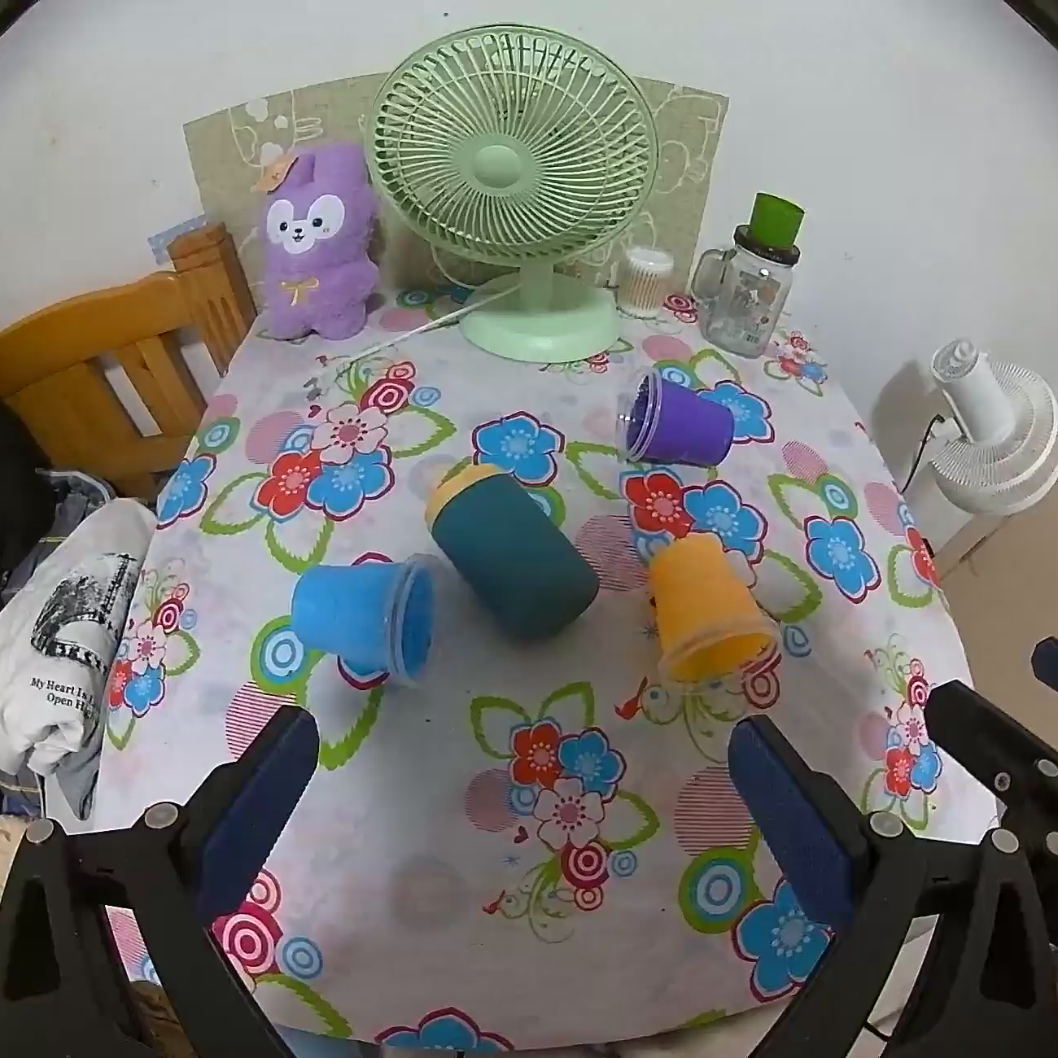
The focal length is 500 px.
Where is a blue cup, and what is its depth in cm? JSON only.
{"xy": [368, 615], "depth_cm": 25.6}
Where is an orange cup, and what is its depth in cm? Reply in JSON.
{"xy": [711, 622], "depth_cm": 25.7}
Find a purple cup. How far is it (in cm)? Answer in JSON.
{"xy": [662, 424], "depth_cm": 34.9}
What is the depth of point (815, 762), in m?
0.28
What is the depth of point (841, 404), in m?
0.47
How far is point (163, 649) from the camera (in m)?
0.30
